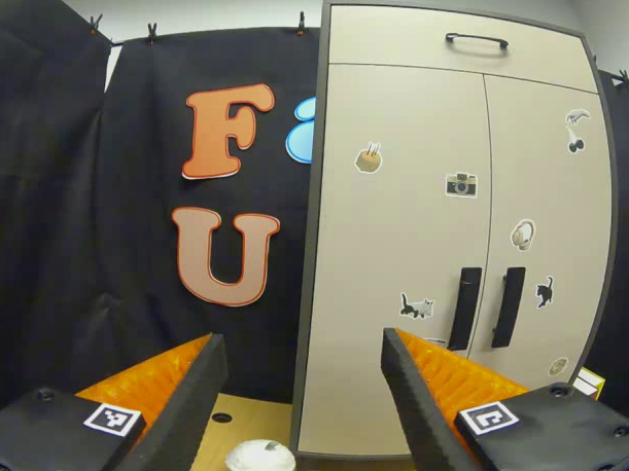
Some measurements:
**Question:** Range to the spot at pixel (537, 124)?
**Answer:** 396 mm

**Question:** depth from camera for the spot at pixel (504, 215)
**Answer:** 428 mm

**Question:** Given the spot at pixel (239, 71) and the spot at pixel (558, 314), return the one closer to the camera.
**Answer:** the spot at pixel (558, 314)

